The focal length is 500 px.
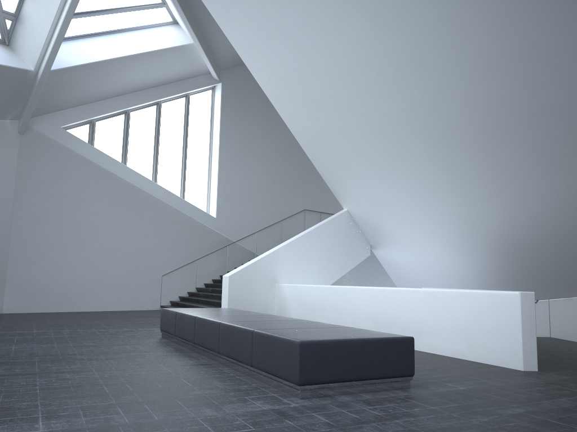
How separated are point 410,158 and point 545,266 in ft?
12.3

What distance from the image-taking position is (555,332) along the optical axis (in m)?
11.7

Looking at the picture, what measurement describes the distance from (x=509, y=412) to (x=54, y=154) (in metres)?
15.8

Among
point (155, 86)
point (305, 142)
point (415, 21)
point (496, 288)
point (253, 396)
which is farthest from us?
point (155, 86)

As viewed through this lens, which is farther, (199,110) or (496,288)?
(199,110)

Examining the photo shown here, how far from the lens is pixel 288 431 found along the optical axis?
3.87 meters

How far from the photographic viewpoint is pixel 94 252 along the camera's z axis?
1710 cm

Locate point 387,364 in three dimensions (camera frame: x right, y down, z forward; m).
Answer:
(1.08, 1.62, 5.44)

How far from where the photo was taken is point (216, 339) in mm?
7074

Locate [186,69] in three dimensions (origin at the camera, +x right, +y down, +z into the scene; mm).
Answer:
(-3992, -5761, 19613)

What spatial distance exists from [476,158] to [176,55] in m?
12.6

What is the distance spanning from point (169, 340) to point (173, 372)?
3292mm

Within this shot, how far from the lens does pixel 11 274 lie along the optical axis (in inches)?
602

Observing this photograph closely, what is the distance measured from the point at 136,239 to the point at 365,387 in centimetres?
1440

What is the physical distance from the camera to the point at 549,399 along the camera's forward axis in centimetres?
521

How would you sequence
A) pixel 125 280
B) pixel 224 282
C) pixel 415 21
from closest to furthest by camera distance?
pixel 415 21, pixel 224 282, pixel 125 280

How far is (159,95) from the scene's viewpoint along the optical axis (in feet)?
63.4

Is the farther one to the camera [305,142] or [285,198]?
[285,198]

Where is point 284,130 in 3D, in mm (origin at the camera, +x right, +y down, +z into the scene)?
(-175, -4096, 23822)

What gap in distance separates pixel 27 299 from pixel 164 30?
1031cm

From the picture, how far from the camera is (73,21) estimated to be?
15.3m

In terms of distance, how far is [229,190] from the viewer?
21.3 m

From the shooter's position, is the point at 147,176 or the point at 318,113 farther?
the point at 147,176
